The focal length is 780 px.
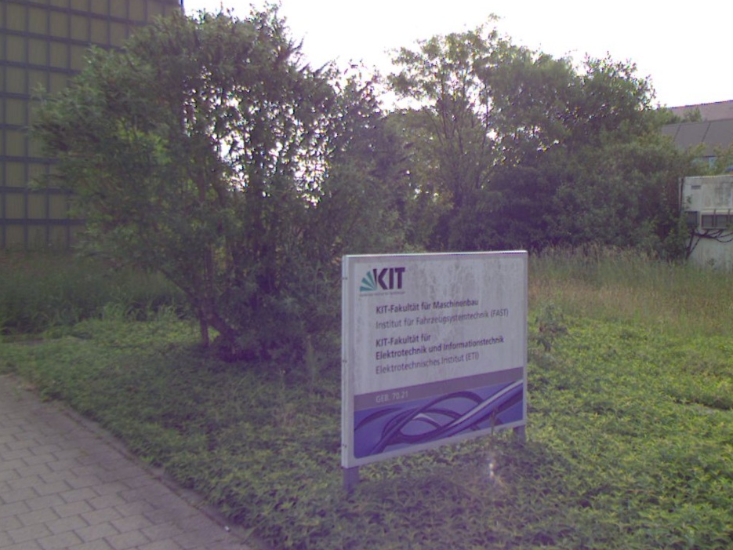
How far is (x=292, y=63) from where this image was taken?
6.40 m

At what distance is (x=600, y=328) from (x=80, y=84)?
20.8 ft

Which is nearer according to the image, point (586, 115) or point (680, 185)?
point (680, 185)

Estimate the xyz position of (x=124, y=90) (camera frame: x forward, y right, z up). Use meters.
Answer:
(5.77, -1.79, 1.31)

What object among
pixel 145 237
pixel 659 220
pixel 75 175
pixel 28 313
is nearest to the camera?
pixel 75 175

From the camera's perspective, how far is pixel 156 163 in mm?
6219

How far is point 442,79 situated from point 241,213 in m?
15.0

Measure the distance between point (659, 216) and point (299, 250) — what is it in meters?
14.1

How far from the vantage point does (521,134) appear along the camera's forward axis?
1981 centimetres

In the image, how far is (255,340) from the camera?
6.60 meters

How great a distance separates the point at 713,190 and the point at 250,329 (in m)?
13.9

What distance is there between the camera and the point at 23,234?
15.5m

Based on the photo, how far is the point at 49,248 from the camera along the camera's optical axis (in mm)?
14889

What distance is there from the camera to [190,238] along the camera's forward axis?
20.0 ft

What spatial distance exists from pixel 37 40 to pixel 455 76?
34.8ft

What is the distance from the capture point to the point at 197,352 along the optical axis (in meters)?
7.42

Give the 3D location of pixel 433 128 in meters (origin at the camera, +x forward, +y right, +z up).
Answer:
(22.82, 2.01, 4.20)

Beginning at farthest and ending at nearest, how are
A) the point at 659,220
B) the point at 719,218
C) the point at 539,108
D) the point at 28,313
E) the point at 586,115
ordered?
the point at 586,115, the point at 539,108, the point at 659,220, the point at 719,218, the point at 28,313

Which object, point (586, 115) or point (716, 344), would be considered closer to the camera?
point (716, 344)

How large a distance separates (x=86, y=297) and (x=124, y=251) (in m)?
3.32

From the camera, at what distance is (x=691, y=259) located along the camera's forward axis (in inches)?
688

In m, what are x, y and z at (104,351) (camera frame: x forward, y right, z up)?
(7.30, -2.40, -0.67)

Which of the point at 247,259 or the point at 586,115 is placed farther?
the point at 586,115
